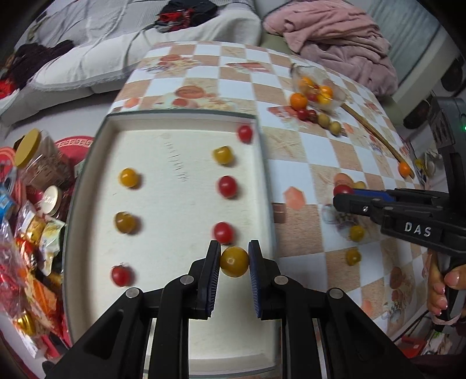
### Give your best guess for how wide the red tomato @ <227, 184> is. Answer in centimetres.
2.0 centimetres

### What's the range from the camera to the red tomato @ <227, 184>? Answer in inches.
7.3 inches

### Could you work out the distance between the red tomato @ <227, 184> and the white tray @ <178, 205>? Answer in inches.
2.2 inches

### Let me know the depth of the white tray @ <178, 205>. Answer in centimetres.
18.6 centimetres

